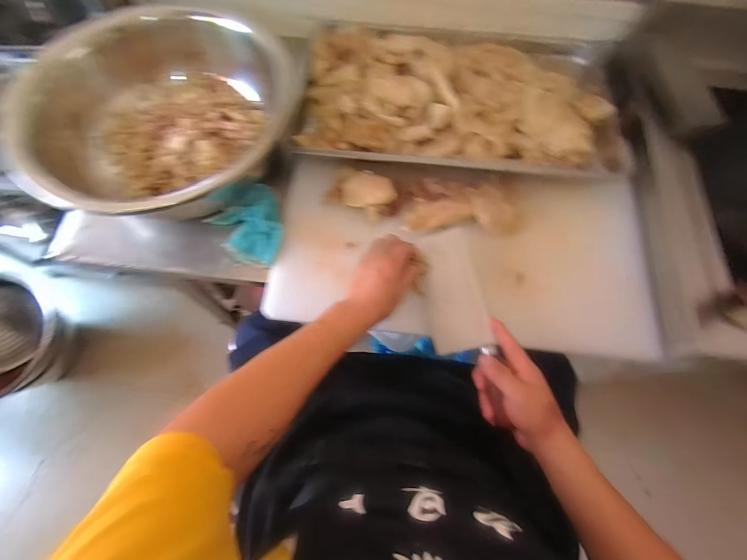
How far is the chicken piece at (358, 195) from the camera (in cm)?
58.1
